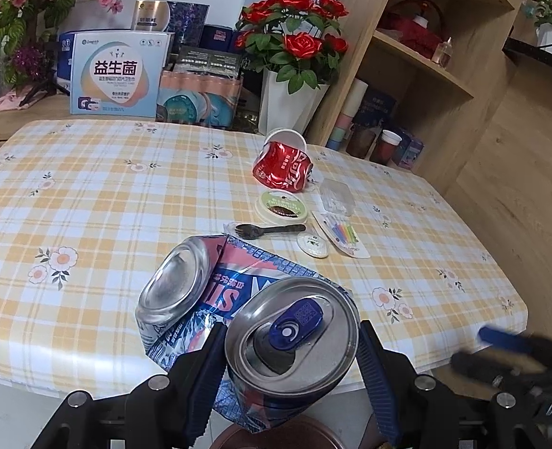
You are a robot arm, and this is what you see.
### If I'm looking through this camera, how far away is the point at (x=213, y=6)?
Around 75.2 cm

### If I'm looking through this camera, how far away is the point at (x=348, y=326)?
Around 10.8 cm

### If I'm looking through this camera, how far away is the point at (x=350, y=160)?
Around 76.5 cm

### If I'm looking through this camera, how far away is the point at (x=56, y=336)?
Around 20.9 cm

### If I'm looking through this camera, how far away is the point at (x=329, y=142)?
Around 80.7 cm

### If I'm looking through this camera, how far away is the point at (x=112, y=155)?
Around 46.9 cm

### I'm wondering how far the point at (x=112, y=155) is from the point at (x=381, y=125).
Around 94.6 cm

